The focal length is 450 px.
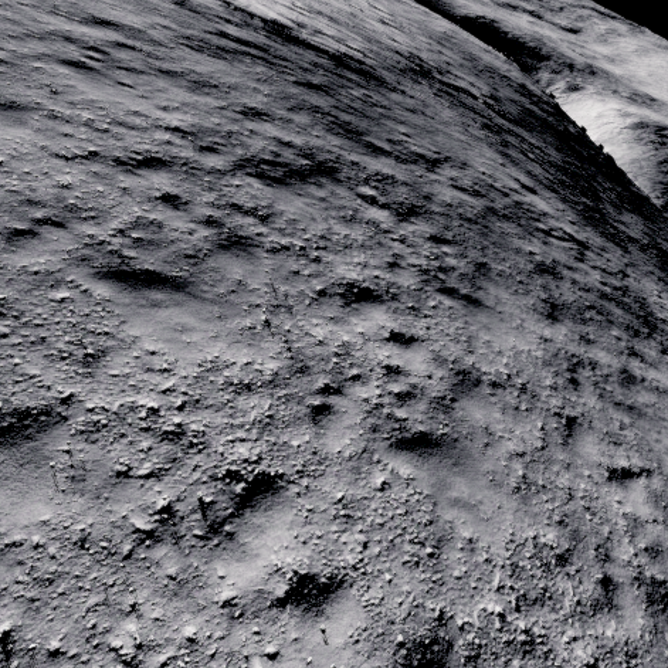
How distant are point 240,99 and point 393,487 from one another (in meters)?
9.65

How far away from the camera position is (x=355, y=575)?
4166mm

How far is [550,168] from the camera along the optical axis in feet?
75.0

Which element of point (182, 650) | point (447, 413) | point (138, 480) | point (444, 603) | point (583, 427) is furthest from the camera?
point (583, 427)

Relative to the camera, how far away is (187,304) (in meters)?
5.75

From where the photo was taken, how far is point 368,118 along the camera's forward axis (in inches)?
559

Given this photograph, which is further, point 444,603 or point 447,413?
point 447,413

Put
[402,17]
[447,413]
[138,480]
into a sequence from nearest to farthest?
1. [138,480]
2. [447,413]
3. [402,17]

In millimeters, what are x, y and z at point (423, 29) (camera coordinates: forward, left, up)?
(30253, -5715, 19523)

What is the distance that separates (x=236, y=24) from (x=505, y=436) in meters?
15.0

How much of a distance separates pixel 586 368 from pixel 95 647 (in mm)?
9598

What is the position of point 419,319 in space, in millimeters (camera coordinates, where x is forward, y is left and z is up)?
(7762, -1439, 220)

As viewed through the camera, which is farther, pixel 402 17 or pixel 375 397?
pixel 402 17

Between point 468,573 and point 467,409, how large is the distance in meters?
2.45

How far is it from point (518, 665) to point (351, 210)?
309 inches

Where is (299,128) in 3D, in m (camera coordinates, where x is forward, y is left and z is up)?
(11.22, 0.84, 4.96)

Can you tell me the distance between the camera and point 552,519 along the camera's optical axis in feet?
19.3

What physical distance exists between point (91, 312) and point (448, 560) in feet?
15.6

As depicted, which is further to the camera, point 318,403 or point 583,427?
point 583,427

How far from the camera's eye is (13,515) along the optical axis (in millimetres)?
3389

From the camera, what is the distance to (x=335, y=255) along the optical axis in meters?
7.99

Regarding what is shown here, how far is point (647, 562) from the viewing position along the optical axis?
616cm

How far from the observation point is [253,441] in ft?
15.5
